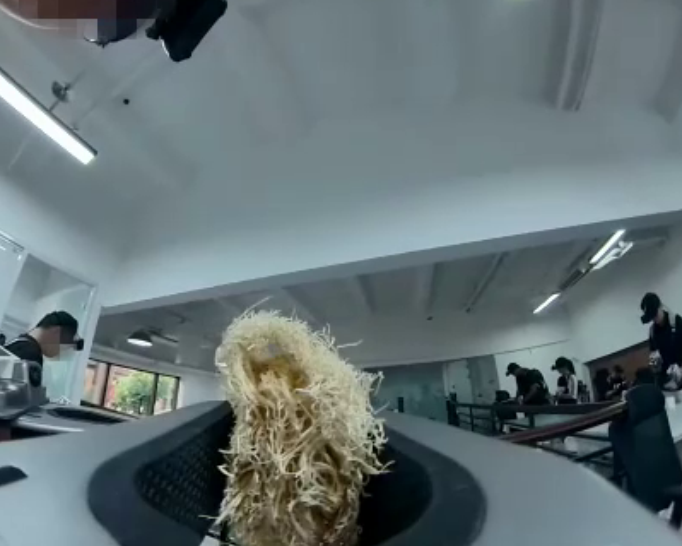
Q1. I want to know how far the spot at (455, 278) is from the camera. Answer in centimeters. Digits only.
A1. 544.7

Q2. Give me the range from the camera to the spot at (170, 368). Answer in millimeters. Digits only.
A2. 5973

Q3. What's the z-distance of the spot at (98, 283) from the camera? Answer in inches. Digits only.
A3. 90.9

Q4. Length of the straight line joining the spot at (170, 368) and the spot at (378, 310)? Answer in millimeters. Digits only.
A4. 6067

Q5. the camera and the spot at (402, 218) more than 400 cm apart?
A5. no

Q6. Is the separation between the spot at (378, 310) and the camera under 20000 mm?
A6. yes

